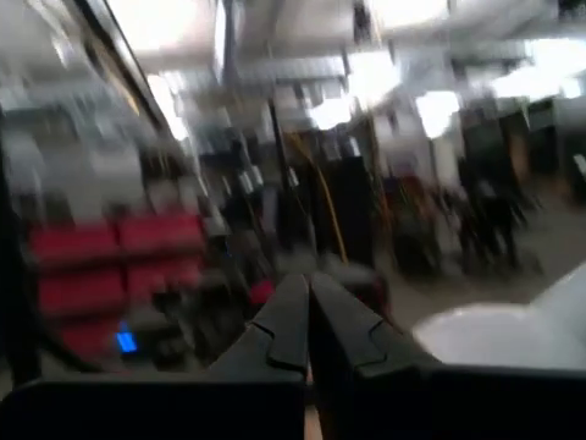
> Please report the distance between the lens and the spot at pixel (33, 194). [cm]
approximately 360 cm
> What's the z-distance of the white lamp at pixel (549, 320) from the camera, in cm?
approximately 28 cm
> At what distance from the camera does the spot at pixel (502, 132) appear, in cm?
approximately 442 cm
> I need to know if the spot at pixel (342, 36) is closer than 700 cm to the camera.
yes
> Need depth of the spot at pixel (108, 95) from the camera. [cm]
approximately 387 cm
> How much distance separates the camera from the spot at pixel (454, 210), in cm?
approximately 457 cm
